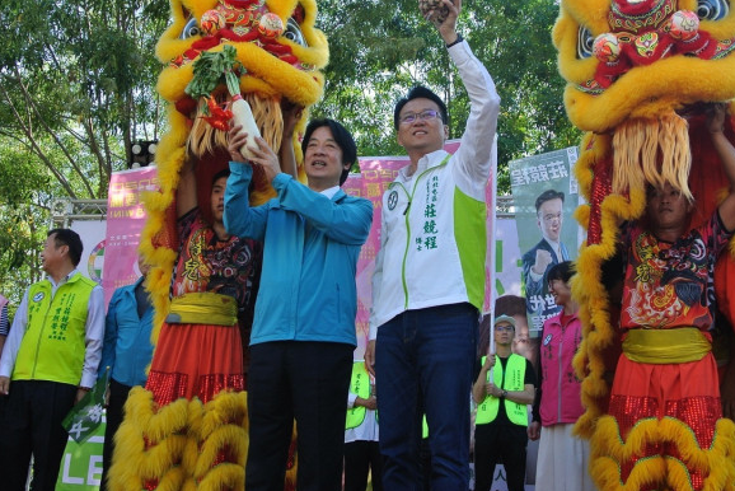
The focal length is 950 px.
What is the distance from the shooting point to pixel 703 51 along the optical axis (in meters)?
3.64

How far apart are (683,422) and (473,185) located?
1.19 metres

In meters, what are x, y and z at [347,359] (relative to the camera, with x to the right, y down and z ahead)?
(-0.08, 0.44, 3.64)

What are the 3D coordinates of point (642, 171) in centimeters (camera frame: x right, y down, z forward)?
(108, -29, 372)

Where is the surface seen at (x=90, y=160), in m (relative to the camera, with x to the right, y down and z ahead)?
(-5.37, -1.64, 18.58)

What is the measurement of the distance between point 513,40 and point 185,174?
10750 mm

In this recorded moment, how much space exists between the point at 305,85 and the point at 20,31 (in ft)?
26.8

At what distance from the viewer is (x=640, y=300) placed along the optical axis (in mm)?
3786

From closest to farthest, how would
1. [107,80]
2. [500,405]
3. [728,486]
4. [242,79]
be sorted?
[728,486], [242,79], [500,405], [107,80]

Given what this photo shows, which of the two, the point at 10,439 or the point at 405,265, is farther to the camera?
the point at 10,439

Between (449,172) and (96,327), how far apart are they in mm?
2851

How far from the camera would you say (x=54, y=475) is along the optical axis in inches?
212

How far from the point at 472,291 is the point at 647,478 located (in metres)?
0.95

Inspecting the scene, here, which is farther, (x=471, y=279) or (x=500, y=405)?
(x=500, y=405)

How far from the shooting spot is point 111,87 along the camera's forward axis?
11155mm

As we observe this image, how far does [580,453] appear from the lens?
5185 mm

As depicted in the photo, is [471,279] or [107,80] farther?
[107,80]

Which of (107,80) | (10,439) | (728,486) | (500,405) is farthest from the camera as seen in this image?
(107,80)

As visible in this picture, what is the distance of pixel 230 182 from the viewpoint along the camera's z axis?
12.2 ft

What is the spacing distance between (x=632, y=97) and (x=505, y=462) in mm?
4119

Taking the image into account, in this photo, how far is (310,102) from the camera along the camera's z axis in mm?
4303

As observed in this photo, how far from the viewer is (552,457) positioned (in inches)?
209

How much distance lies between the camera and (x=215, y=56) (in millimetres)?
3881
